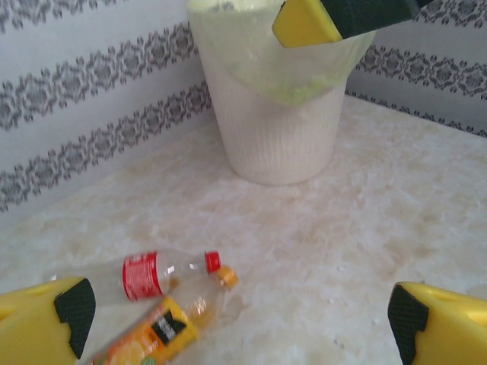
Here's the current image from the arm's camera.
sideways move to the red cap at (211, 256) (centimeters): left: 3.9
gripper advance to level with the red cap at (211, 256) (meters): 0.257
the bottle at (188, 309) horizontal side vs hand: left
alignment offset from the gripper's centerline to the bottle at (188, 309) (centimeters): left: 6.0; down: 20.9
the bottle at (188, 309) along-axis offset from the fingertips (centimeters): 17.6
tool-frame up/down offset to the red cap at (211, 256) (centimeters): down: 19.7
